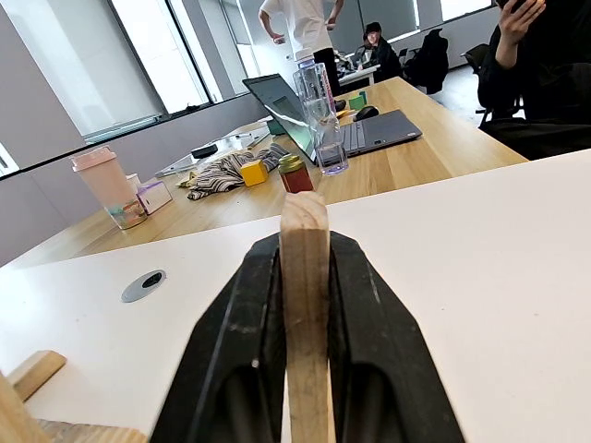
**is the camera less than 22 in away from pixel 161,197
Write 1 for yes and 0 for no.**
0

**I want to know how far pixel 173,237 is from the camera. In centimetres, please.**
around 54.3 cm

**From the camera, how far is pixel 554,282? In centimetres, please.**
around 19.5 cm

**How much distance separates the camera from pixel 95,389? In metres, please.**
around 0.244 m

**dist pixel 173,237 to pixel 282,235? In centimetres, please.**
around 52.9 cm

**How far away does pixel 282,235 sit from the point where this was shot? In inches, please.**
around 2.8 in

